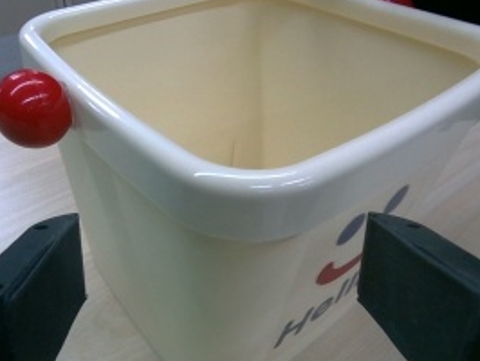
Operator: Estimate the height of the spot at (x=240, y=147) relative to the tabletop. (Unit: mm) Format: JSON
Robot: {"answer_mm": 57}
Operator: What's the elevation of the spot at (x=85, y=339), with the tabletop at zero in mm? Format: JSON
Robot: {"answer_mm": 0}
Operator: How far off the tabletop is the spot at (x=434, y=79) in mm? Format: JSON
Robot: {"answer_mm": 133}
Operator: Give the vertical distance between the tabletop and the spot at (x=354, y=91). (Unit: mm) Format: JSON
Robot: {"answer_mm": 115}
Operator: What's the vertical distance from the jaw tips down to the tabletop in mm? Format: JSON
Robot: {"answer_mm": 123}
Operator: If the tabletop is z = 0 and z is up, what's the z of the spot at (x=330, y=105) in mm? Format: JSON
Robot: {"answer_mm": 103}
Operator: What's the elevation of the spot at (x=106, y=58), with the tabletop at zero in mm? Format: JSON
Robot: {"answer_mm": 129}
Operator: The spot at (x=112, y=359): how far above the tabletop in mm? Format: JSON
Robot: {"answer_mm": 0}
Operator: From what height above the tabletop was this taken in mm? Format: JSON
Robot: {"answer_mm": 206}
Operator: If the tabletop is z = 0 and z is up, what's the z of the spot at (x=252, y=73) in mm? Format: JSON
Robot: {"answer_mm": 105}
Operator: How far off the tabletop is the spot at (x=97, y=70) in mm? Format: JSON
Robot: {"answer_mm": 125}
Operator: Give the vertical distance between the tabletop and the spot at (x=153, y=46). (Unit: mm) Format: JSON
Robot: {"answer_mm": 130}
